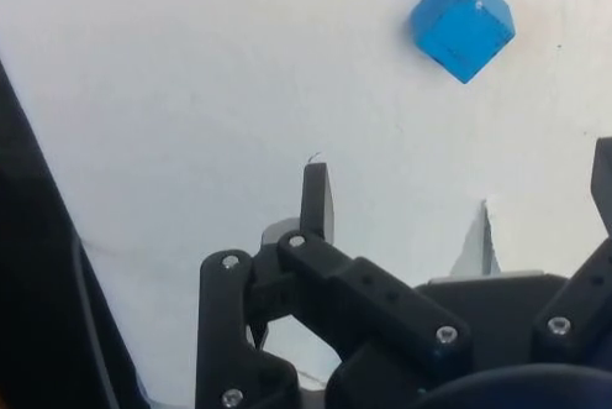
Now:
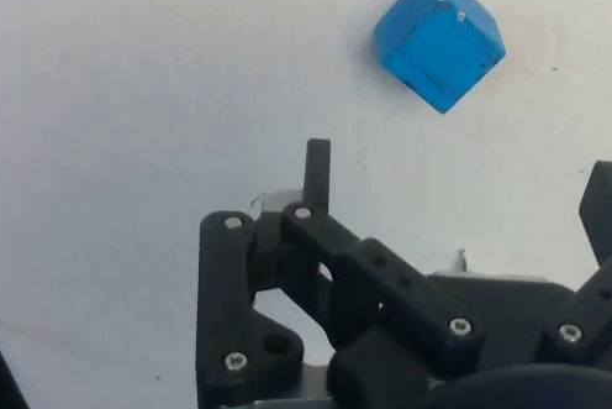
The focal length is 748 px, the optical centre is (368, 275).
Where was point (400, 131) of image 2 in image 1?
[431, 99]
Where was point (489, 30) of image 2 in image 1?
[502, 15]
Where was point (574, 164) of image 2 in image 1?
[579, 126]
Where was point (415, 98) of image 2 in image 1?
[443, 71]
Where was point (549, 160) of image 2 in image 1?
[557, 123]
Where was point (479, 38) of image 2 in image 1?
[493, 22]
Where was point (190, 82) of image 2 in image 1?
[261, 59]
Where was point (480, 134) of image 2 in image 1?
[498, 101]
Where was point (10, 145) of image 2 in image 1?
[117, 111]
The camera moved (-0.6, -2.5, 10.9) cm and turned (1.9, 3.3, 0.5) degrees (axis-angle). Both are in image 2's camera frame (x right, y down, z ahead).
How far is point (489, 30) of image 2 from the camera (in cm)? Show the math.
Same point in image 1: (502, 15)
Lens distortion: small
With the camera's turn undone = (502, 15) rotated by (-1.9, -3.3, -0.5) degrees = (455, 44)
Parallax in x = 455 − 489 = -34 px
Pixels from centre = 455 − 368 = 87 px
Depth = (focal length × move right − pixels from centre × move ahead) / parallax = (748 × (-0.6) − 87 × 10.9) / (-34) = (-448.8 − 948.3) / (-34) = -1397.1 / (-34) = 41.1 cm
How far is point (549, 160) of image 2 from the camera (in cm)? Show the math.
Same point in image 1: (557, 123)
Lens distortion: small
With the camera's turn undone = (557, 123) rotated by (-1.9, -3.3, -0.5) degrees = (510, 149)
Parallax in x = 510 − 549 = -39 px
Pixels from centre = 510 − 368 = 142 px
Depth = (focal length × move right − pixels from centre × move ahead) / parallax = (748 × (-0.6) − 142 × 10.9) / (-39) = (-448.8 − 1547.8) / (-39) = -1996.6 / (-39) = 51.2 cm
